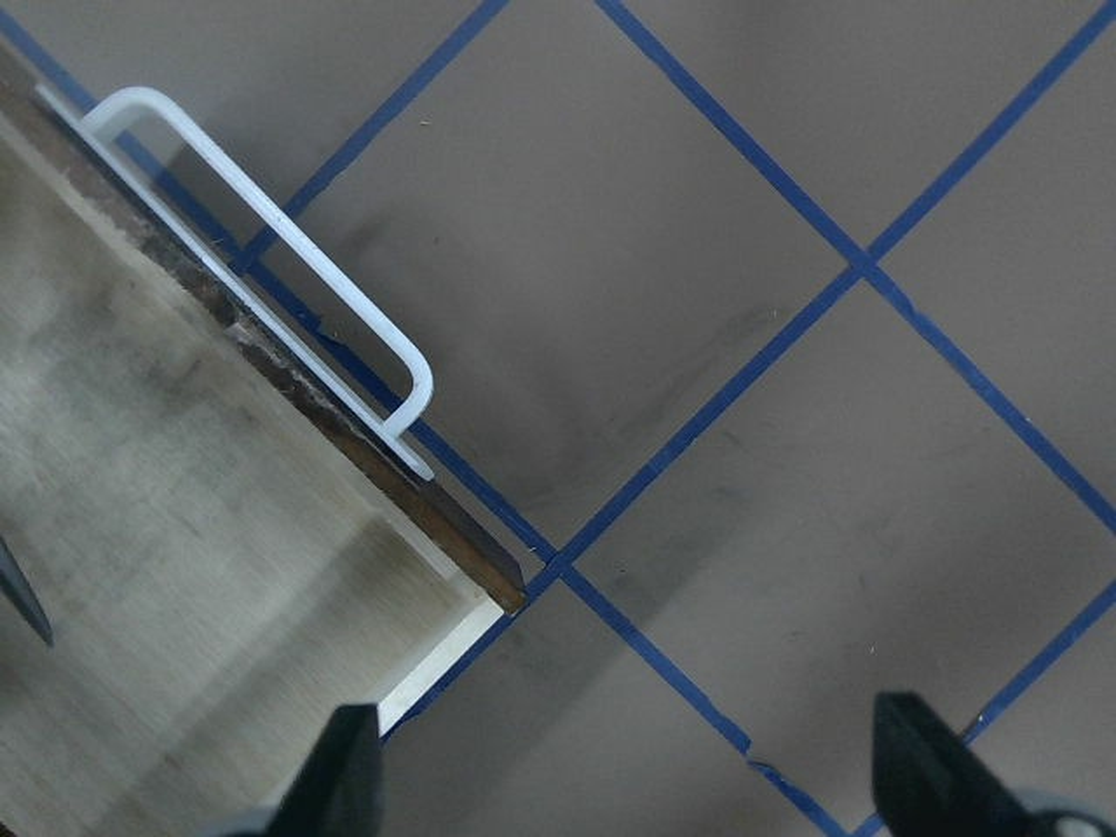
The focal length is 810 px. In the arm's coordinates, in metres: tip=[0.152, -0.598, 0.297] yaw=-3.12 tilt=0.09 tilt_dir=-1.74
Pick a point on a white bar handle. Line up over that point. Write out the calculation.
White bar handle: pixel (133, 103)
Spot straight below the gripper: (579, 517)
Error right in the picture ≈ -0.168 m
Error up in the picture ≈ 0.179 m
Picture right, in the arm's axes = (cos(yaw), sin(yaw)) = (cos(-3.12), sin(-3.12)) = (-1.000, -0.022)
Picture up, in the arm's axes = (-sin(yaw), cos(yaw)) = (0.022, -1.000)
Move = error right × picture right + error up × picture up = -0.168 × (-1.000, -0.022) + 0.179 × (0.022, -1.000) = (0.172, -0.175) m
Target = tip + move = (0.152, -0.598) + (0.172, -0.175) = (0.324, -0.773) m
Distance to move = √(0.172² + (-0.175)²) = 0.245 m
Lined up before moving (within 0.02 m)? 0.245 ≥ 0.02, so no
